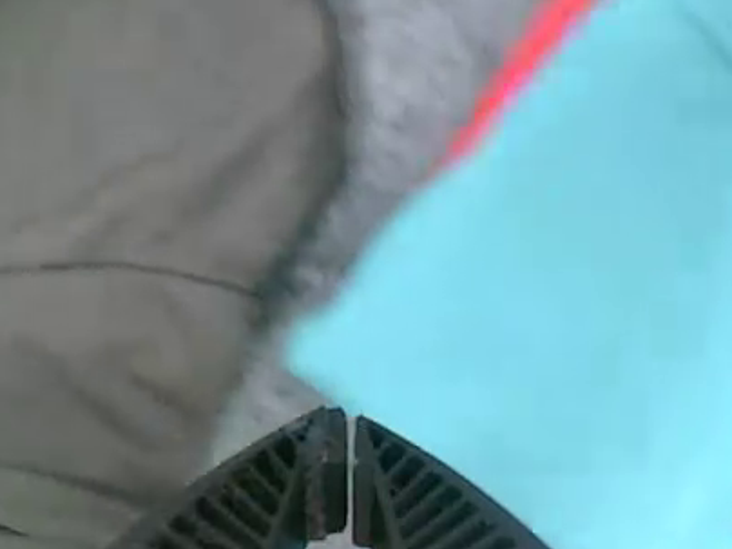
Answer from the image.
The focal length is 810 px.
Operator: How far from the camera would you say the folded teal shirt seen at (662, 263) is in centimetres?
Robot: Around 21.9 cm
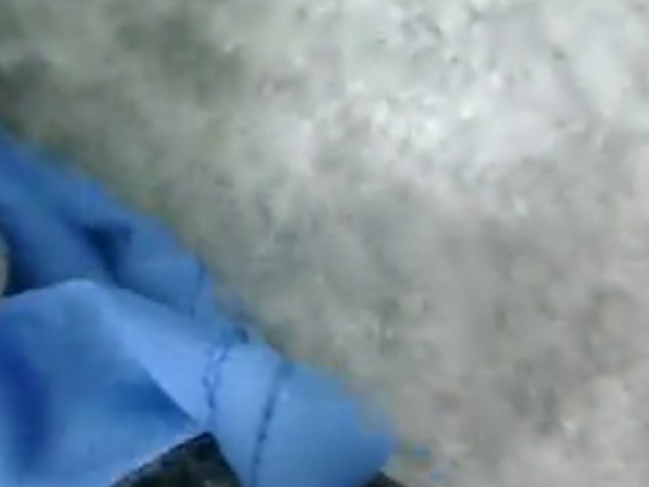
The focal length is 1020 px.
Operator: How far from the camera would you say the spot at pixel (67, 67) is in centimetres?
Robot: Around 12.6 cm
